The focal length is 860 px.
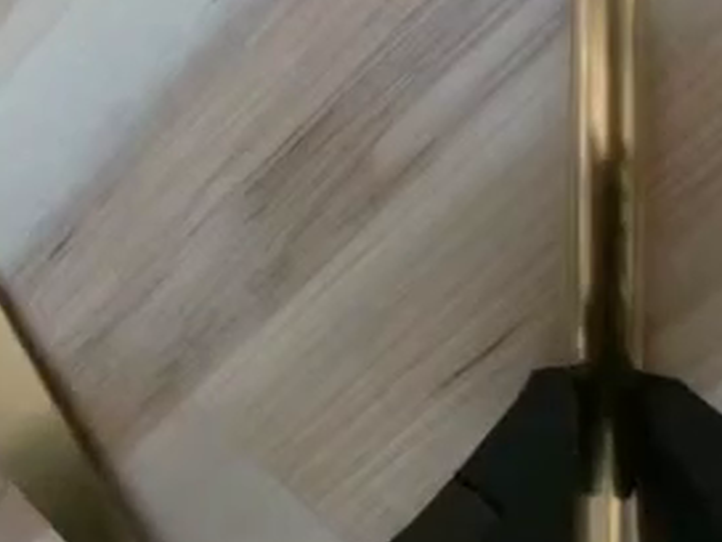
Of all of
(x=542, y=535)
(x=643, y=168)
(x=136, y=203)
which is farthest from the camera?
(x=136, y=203)

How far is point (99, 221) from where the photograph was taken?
10.8cm

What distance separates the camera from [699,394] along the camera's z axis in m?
0.091

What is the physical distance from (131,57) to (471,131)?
3.9 centimetres

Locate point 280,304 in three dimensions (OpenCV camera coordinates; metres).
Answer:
(-0.009, 0.004, 0.104)

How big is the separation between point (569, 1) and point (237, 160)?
0.041 metres

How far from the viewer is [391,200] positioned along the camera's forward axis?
0.096 m

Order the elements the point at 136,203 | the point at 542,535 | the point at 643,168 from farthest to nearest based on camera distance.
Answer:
the point at 136,203, the point at 643,168, the point at 542,535

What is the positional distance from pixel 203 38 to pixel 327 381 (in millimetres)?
41

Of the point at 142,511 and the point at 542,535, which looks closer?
the point at 542,535

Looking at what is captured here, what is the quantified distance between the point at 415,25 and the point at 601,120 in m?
0.022

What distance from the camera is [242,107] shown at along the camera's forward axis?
0.323 ft

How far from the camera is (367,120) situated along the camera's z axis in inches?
3.71

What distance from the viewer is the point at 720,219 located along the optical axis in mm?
85

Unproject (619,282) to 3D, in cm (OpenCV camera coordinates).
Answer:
(2.8, 0.1, 9.0)

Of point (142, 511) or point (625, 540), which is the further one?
point (142, 511)

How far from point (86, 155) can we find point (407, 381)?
0.148 ft

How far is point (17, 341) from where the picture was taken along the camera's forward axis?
11.7cm

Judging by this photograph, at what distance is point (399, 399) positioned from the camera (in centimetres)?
10.3

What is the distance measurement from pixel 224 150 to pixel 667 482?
60 millimetres

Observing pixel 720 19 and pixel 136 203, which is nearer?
pixel 720 19

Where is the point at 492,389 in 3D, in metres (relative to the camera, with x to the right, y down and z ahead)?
(0.015, 0.014, 0.099)

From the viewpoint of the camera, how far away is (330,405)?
0.106 m
